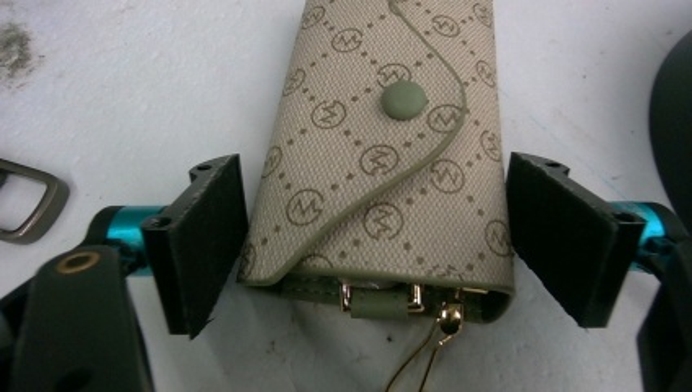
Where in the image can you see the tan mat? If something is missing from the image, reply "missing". missing
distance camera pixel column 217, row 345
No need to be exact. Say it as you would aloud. Nine centimetres.
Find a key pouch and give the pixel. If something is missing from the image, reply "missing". column 384, row 154
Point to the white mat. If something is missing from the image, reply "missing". column 123, row 98
